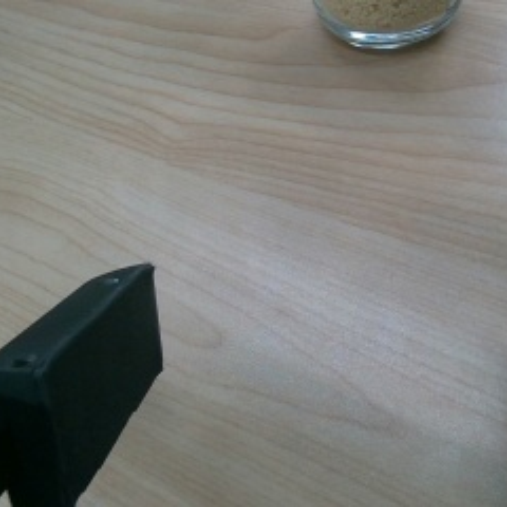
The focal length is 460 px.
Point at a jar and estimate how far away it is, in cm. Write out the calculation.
Position in the image: (374, 24)
Opposite edges: (324, 24), (446, 24)
Size in pixels = 446 - 324 = 122 px
Physical size ≈ 4.6 cm
Depth = focal length · physical size / size in pixels = 460 · 4.6 / 122 = 17.3 cm
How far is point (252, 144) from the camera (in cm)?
16.0
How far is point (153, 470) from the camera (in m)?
0.107
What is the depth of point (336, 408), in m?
0.110
